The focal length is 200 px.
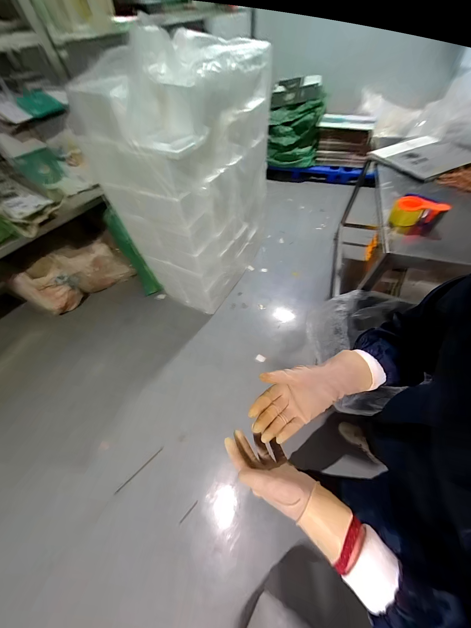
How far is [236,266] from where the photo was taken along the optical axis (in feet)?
5.001

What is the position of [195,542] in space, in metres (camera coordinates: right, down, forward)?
(-0.184, 1.047, 0.917)

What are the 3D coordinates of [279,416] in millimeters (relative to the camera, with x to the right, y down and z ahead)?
(75, 174, 340)

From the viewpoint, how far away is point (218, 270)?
4.436ft

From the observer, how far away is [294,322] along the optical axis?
1436 mm

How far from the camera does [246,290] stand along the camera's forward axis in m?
1.644

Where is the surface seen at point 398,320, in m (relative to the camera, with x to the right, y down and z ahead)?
(0.282, 0.011, 0.347)

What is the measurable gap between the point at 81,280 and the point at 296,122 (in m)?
2.202

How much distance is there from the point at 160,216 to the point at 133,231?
0.273 m

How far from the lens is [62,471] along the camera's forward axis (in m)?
1.114

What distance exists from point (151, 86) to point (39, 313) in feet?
5.290

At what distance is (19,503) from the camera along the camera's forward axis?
1288 mm

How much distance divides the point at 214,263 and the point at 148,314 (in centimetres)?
75.4

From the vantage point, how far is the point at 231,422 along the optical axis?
116.3 centimetres

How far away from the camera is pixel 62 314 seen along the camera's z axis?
1526mm

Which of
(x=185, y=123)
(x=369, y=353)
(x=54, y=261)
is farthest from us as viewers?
(x=54, y=261)

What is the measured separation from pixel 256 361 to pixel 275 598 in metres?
0.952

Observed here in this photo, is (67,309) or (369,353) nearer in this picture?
(369,353)

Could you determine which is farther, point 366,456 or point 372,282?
point 366,456

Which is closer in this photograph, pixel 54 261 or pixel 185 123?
pixel 185 123

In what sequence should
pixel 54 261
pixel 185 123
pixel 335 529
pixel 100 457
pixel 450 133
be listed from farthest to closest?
pixel 450 133, pixel 54 261, pixel 100 457, pixel 185 123, pixel 335 529

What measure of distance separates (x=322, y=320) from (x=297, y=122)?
191.5 cm

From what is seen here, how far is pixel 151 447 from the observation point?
1.165 m
